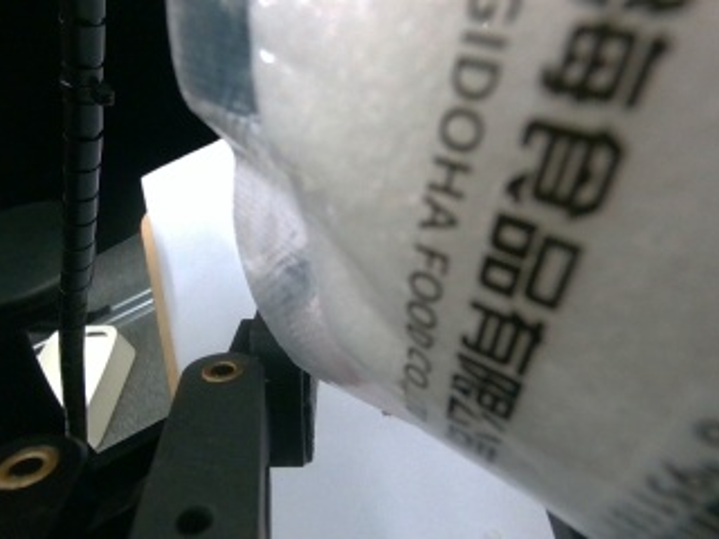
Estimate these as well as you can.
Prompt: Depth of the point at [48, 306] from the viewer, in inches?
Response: That's 9.1 in.

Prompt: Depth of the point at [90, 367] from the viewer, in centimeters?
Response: It's roughly 108.5 cm from the lens.

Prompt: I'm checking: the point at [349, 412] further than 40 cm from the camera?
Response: No

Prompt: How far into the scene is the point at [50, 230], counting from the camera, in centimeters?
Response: 26.2 cm from the camera.

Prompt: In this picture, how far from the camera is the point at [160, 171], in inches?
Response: Roughly 14.8 in.

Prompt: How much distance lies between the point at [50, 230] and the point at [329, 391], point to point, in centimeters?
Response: Around 17.8 cm.

